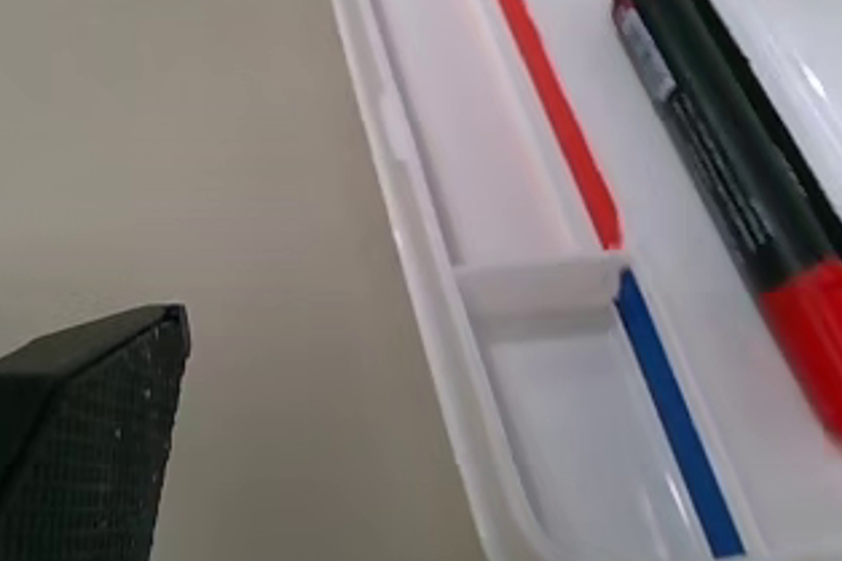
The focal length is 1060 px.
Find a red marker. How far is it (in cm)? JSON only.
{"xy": [762, 210], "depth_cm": 22.6}
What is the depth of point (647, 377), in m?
0.206
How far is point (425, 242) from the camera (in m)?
0.209
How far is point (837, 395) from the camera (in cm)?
20.6
